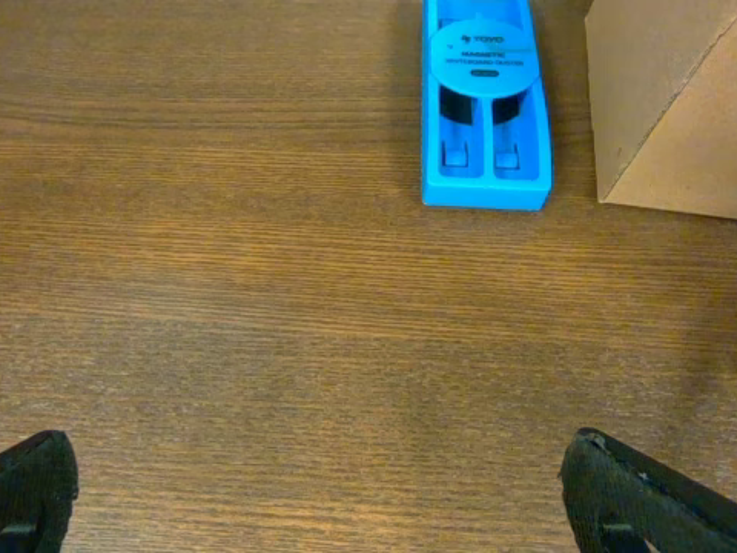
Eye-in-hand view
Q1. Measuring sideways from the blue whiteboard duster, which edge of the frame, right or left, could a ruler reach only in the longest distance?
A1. left

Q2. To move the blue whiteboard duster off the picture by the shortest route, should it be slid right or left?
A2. right

